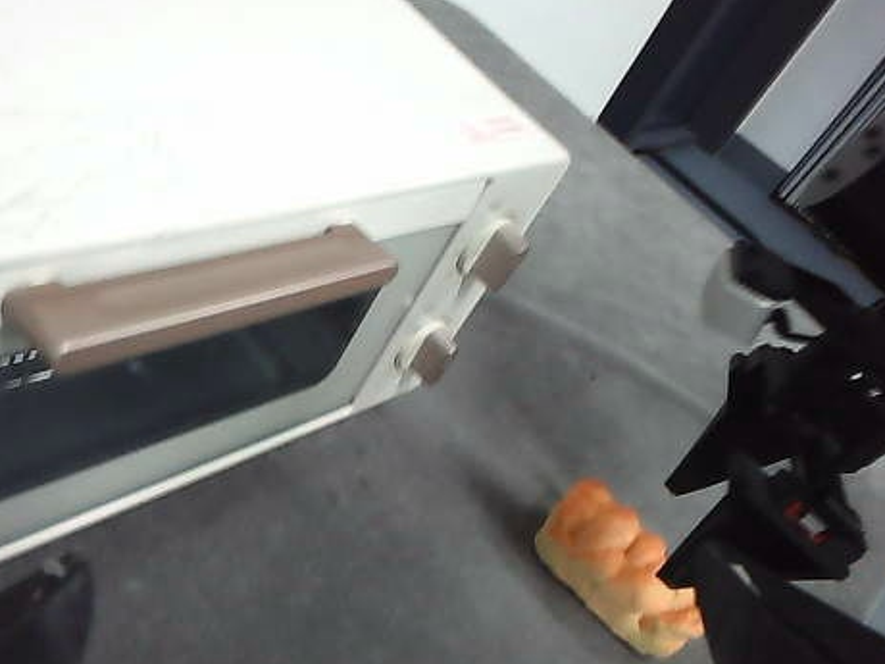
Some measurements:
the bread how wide Width-wise, the bread comes in at 2.2 in.
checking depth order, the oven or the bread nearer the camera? Between the bread and the oven, the nearer to the camera turns out to be the oven.
